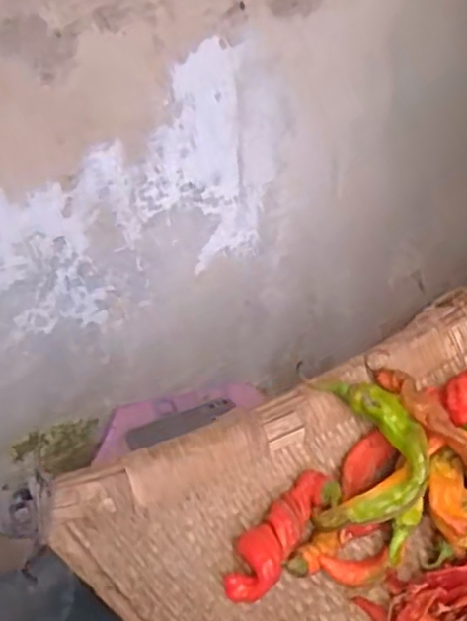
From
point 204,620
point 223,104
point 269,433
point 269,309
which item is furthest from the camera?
point 269,309

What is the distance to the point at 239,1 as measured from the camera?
810mm

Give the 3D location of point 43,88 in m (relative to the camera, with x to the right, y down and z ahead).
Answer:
(-0.198, -0.233, 0.735)

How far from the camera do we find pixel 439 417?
20.53 inches

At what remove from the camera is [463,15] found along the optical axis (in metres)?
1.011

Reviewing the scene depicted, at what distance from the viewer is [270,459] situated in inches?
21.45

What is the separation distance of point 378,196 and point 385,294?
197 mm

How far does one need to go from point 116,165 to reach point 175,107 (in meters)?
0.101

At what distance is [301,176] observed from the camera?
994mm

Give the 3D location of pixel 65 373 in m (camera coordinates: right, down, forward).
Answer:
(-0.216, 0.081, 0.896)

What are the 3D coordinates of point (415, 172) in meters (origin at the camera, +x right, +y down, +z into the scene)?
(0.294, -0.224, 1.122)

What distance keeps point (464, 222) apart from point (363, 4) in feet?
1.628

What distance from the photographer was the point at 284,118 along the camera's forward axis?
93.3 centimetres

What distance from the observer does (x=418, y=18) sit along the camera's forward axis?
0.945 m

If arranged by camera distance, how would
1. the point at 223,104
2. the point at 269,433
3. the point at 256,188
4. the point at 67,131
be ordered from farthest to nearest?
the point at 256,188
the point at 223,104
the point at 67,131
the point at 269,433

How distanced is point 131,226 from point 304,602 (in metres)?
0.520

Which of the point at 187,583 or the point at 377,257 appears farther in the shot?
the point at 377,257

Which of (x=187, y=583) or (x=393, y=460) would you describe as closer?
(x=187, y=583)

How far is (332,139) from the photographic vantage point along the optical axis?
981 mm

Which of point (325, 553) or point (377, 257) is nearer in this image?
point (325, 553)

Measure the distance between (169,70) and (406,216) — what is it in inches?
20.56

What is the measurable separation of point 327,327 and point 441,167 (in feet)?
1.089

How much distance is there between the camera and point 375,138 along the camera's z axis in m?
1.019
